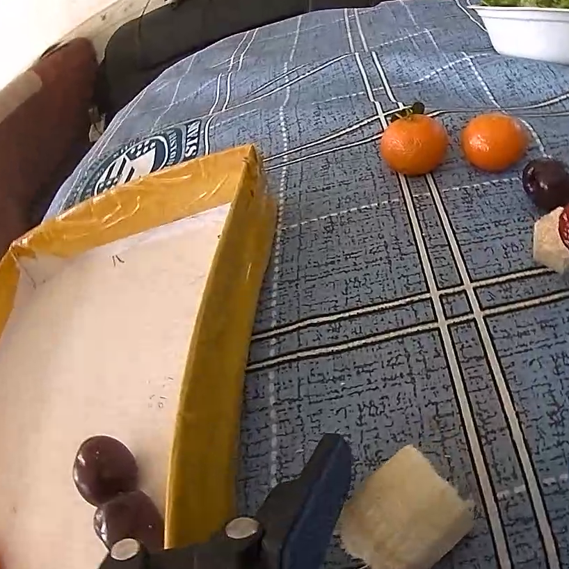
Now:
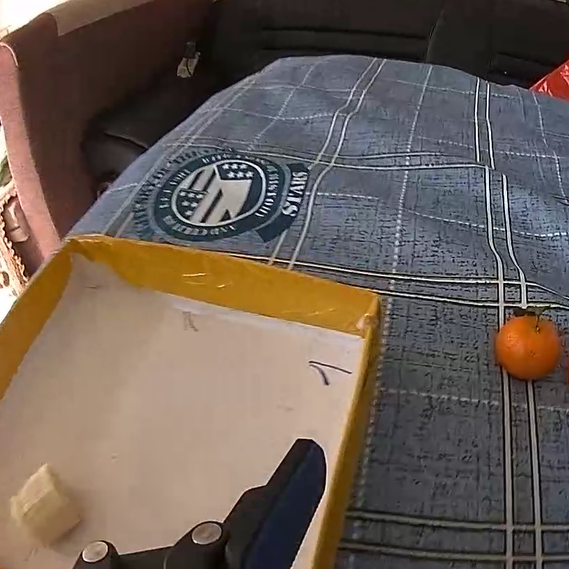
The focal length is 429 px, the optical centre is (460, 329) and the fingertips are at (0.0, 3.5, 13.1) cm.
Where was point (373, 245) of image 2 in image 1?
[264, 141]
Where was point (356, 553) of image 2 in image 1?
[274, 368]
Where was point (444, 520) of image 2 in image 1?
[360, 308]
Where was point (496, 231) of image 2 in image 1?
[375, 91]
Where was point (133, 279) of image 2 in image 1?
[67, 253]
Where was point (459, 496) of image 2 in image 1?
[373, 282]
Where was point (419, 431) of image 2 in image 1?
[323, 245]
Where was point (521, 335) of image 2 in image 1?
[398, 131]
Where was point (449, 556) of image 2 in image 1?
[372, 340]
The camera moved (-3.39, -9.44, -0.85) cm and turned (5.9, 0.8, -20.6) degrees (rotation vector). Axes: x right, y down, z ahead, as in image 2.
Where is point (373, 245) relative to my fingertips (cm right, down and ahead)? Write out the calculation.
Match in image 1: (264, 141)
Lens distortion: too large to triangulate
Depth by eye ≈ 29.0 cm
Right of the camera ≈ -6.1 cm
Down from the camera ≈ -5.8 cm
From the fingertips = (right, down, depth) − fingertips = (-6.1, -5.8, 29.0) − (0.0, 3.5, 13.1) = (-6.1, -9.3, 15.9) cm
Would the fingertips close on that exact spot? no
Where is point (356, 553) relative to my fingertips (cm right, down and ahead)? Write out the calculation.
Match in image 1: (274, 368)
Lens distortion: too large to triangulate
Depth by eye ≈ 16.6 cm
Right of the camera ≈ -4.6 cm
Down from the camera ≈ 9.8 cm
From the fingertips = (right, down, depth) − fingertips = (-4.6, 9.8, 16.6) − (0.0, 3.5, 13.1) = (-4.6, 6.3, 3.5) cm
Would the fingertips close on that exact spot? no
